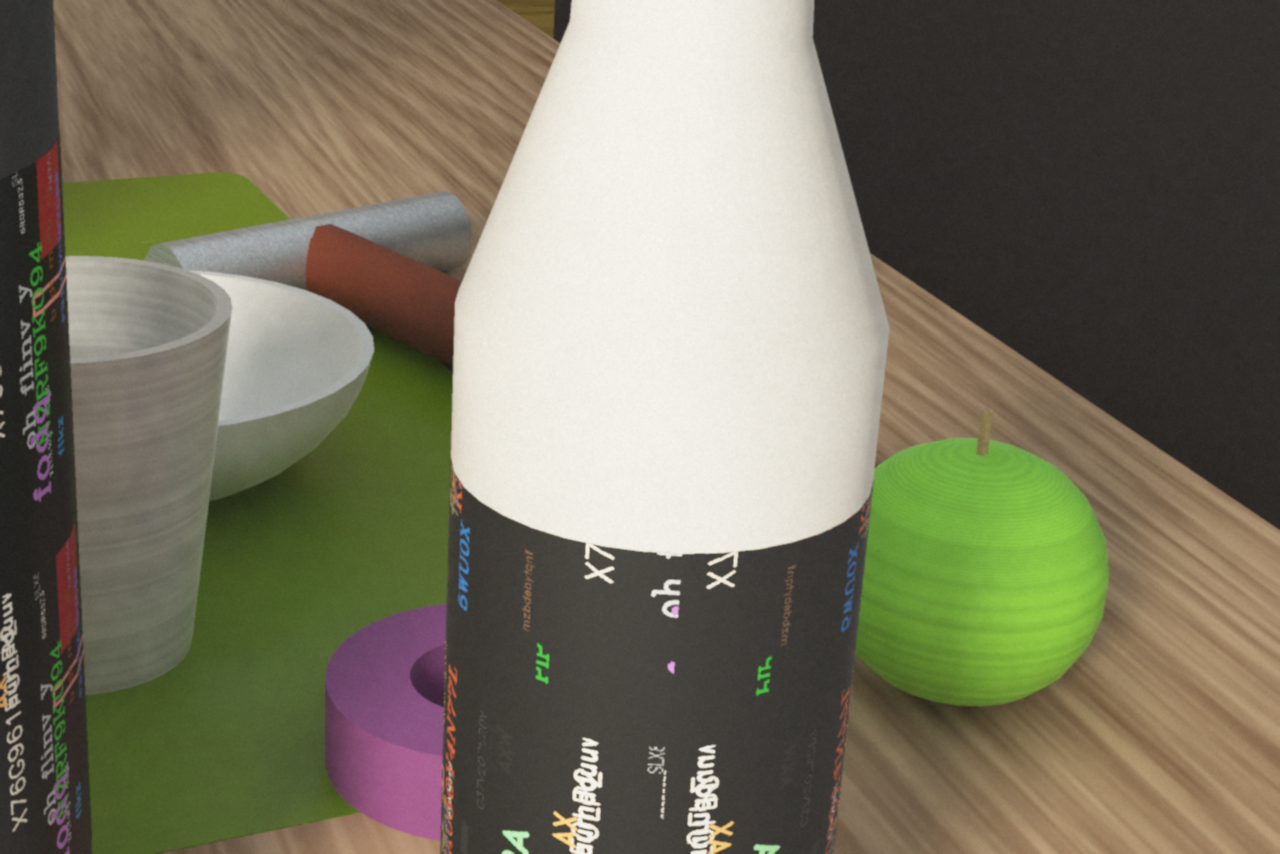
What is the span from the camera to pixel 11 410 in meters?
0.29

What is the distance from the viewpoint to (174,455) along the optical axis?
1.476 ft

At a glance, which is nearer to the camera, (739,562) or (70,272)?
(739,562)

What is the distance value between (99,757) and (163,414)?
0.07 metres

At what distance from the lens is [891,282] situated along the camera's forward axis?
0.76m

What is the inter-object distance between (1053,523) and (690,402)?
203mm

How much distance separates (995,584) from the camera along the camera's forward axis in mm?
451

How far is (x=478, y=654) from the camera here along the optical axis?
0.987 ft

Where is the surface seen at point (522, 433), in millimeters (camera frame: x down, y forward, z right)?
(1, 283, -15)

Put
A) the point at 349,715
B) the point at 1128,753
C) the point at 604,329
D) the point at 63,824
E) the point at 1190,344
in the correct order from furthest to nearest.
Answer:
the point at 1190,344 > the point at 1128,753 > the point at 349,715 > the point at 63,824 > the point at 604,329

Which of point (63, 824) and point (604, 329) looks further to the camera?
point (63, 824)

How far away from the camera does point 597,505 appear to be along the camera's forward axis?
28.0 cm

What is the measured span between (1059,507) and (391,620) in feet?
0.47

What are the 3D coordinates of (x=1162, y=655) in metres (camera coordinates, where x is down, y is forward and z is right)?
(0.054, 0.511, 0.123)

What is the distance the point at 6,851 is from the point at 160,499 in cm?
14.8

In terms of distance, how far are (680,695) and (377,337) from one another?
0.40 metres

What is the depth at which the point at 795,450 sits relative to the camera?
28.1 centimetres

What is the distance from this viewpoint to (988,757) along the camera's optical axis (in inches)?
18.23

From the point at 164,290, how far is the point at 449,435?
141 millimetres

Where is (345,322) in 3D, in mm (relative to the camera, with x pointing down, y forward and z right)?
(-28, 590, -80)

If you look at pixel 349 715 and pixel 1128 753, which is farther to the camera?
pixel 1128 753

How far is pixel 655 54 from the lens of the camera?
27.1cm

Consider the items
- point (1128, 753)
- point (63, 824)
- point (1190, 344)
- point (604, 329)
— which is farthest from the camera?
point (1190, 344)
